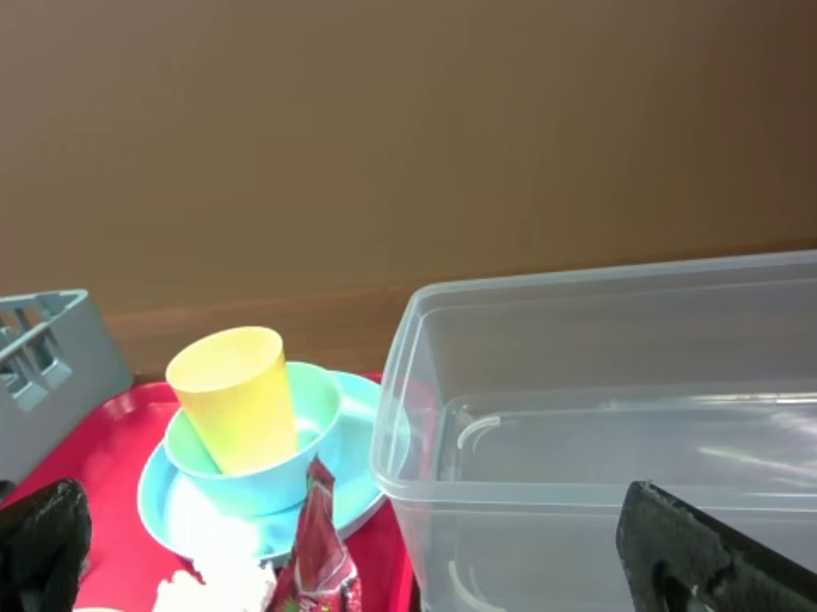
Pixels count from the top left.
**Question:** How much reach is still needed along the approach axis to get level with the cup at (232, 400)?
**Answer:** 19.7 centimetres

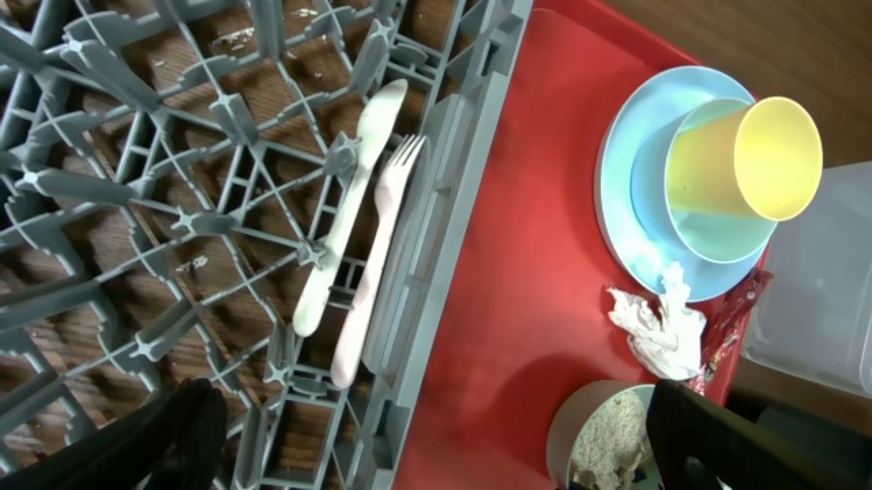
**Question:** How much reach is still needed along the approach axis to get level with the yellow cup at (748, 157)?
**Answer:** 20.3 centimetres

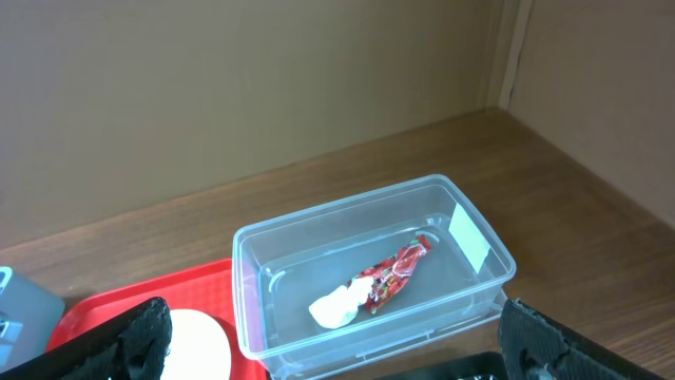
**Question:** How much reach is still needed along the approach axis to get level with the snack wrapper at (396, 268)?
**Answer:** 32.2 centimetres

